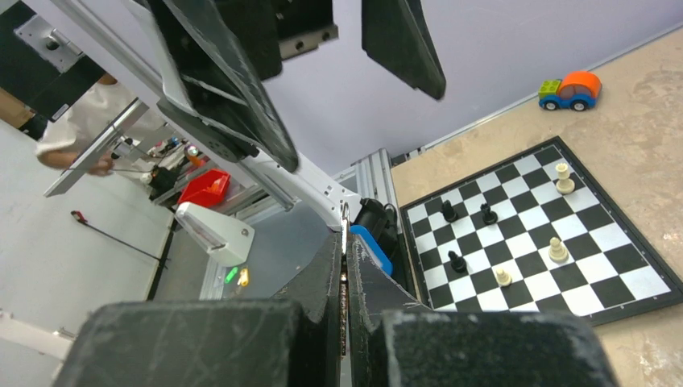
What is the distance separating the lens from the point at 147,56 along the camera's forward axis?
67.1 centimetres

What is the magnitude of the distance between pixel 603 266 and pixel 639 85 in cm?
37.1

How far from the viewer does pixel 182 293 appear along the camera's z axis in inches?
94.44

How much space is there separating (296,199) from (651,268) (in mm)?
745

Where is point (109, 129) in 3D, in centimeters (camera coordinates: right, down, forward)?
(-70.9, -20.4, 102.7)

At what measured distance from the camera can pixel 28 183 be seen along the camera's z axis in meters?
2.202

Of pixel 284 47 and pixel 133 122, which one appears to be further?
pixel 133 122

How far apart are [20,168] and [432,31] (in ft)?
8.920

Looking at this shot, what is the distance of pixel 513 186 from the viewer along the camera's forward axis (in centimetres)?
60.5

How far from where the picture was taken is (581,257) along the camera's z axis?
48.2cm

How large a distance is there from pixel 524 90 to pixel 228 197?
987mm

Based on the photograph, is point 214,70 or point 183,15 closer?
point 183,15

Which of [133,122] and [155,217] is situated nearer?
[133,122]

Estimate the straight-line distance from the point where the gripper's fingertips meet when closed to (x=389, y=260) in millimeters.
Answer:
518

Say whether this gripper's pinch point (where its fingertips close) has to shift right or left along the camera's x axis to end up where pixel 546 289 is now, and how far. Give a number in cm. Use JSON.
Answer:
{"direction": "right", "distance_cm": 27.8}

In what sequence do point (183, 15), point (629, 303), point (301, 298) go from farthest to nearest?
1. point (629, 303)
2. point (183, 15)
3. point (301, 298)

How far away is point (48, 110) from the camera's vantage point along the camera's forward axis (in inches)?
35.78

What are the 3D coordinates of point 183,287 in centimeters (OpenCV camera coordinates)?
(-115.4, 62.3, 243.7)

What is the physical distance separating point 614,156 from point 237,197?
1.063m

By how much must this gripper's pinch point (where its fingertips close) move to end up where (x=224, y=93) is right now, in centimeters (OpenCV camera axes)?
(-5.7, -7.6, 1.8)

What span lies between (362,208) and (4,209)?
2503 millimetres

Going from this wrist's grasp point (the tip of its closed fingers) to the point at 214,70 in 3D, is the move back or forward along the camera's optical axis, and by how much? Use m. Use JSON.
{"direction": "forward", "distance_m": 0.026}

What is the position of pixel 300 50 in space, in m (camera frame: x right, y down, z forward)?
(-0.030, -0.094, 0.221)

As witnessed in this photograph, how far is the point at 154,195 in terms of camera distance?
1.605 m

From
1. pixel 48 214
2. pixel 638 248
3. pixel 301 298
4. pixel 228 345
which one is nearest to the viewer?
pixel 228 345

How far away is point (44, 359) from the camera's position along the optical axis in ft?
6.326

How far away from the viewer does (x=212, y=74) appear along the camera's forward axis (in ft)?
0.570
